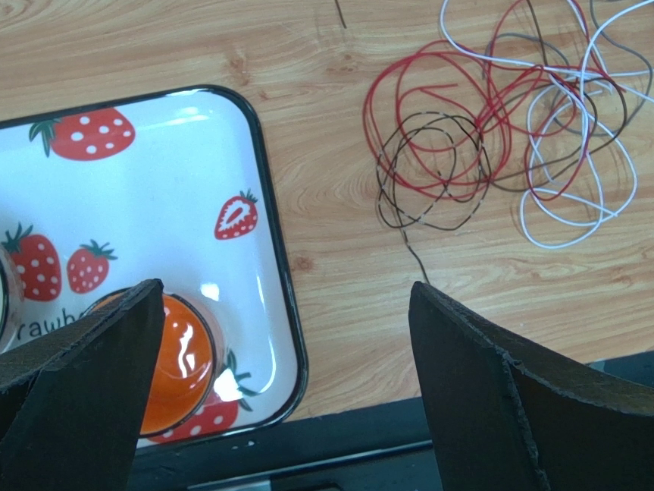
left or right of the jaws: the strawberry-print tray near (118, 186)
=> left
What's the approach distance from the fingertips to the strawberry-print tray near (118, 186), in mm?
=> 196 millimetres
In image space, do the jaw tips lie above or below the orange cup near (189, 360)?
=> above
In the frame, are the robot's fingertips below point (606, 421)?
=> no
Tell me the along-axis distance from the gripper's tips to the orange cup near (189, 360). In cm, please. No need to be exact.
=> 6 centimetres
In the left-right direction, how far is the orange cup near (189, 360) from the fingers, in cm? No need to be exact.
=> 7 centimetres to the left
